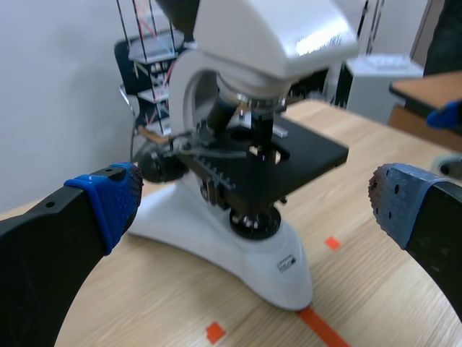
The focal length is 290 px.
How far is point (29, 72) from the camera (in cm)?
109.7
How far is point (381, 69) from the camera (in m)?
1.990
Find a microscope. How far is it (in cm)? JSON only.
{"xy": [238, 239], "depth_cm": 34.3}
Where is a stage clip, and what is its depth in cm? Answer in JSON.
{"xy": [219, 154], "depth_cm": 28.1}
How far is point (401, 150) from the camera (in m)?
0.632
